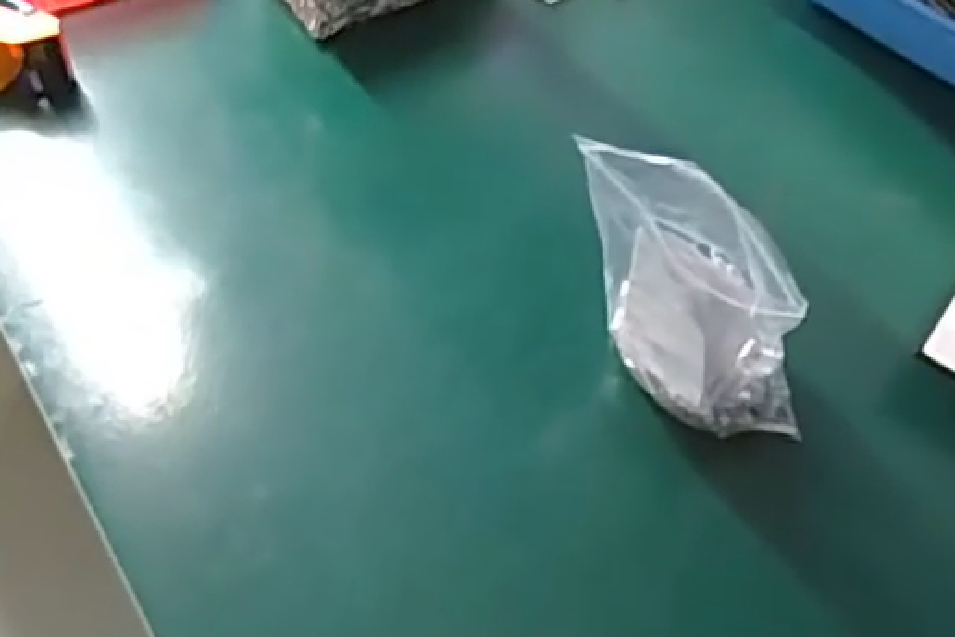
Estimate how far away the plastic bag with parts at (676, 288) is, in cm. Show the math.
Opposite edges: (574, 137), (799, 437)
Actual size ≈ 23.8 cm
Apparent size = √((799 − 574)² + (437 − 137)²) = 375 px
Focal length ≈ 1050 px
Depth = focal length × actual size ÷ apparent size = 1050 × 23.8 ÷ 375 = 66.6 cm
